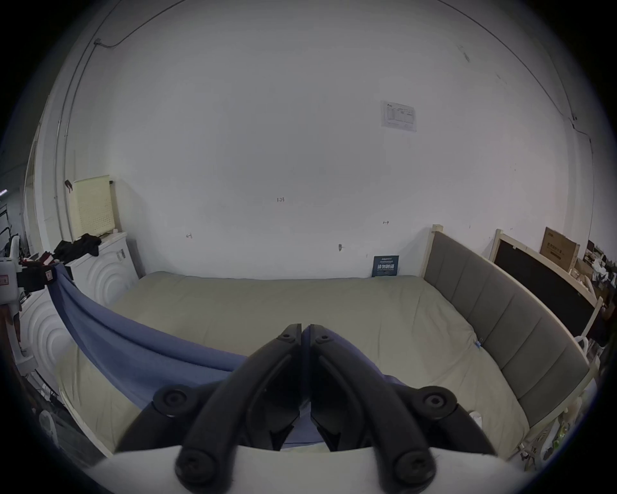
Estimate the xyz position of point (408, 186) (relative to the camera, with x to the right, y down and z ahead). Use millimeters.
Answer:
(582, -354, 924)

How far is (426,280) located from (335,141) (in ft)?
3.213

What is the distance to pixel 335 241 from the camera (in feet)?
3.436

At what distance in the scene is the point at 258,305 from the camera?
0.830m

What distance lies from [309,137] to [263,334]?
95.4cm

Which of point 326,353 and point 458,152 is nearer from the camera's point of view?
point 326,353

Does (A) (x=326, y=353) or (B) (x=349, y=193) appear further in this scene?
(B) (x=349, y=193)

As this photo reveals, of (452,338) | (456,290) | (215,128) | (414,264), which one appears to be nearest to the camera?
(452,338)

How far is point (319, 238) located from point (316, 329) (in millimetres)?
949

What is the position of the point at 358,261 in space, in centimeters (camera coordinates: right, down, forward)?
(30.3, 9.0, 109.4)

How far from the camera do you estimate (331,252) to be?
3.513ft

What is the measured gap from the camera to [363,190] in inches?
37.09

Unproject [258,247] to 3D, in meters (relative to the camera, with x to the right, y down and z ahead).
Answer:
(-0.297, 0.003, 1.059)

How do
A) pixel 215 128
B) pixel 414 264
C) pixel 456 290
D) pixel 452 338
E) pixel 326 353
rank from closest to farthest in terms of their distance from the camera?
pixel 326 353
pixel 452 338
pixel 456 290
pixel 215 128
pixel 414 264

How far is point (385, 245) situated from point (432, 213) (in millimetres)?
379

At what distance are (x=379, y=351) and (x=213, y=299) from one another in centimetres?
81.8

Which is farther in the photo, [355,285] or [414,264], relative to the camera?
[414,264]

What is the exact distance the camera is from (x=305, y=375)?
0.277ft

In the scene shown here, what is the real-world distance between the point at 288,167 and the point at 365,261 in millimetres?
712

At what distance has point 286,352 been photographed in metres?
0.078

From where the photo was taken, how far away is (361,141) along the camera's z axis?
846 mm

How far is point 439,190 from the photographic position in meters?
0.921

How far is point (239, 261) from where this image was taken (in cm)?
109.3
